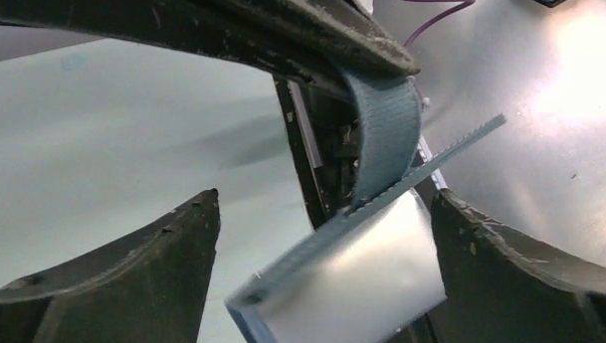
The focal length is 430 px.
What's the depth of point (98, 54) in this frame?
approximately 24.7 inches
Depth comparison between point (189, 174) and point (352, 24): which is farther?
point (189, 174)
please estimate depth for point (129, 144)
approximately 20.9 inches
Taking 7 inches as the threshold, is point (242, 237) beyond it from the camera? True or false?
true
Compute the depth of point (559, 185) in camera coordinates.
approximately 17.1 inches
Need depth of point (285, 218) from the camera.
approximately 17.8 inches
